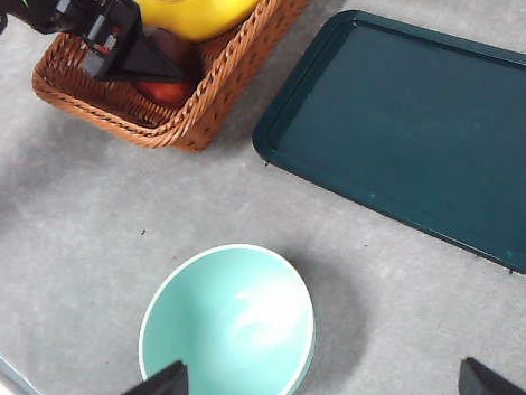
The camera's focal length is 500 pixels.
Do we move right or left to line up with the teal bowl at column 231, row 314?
Left.

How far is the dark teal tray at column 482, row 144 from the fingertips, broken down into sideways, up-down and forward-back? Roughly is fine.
12 centimeters right, 1 centimeter up, 28 centimeters forward.

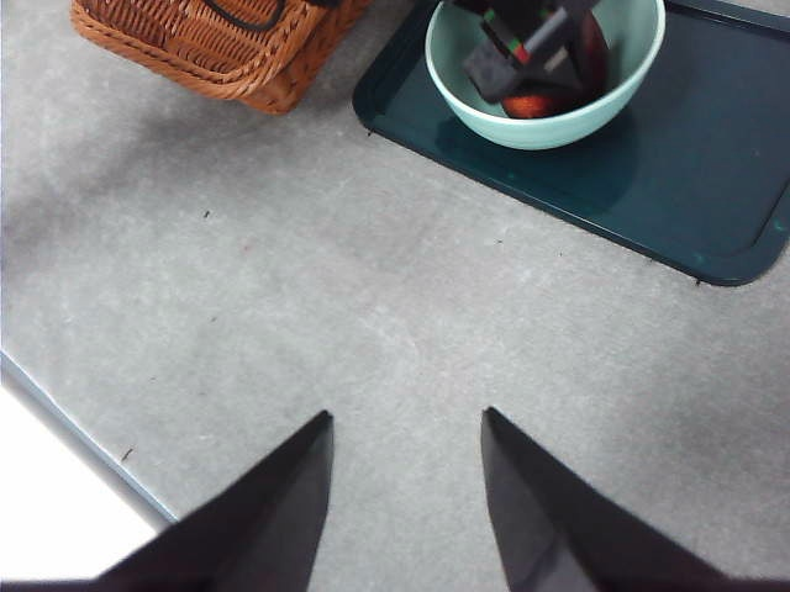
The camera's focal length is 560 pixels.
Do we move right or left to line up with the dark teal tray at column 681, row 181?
Right.

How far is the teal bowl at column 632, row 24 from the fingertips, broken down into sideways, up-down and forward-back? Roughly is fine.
12 centimeters right, 10 centimeters up, 22 centimeters forward.

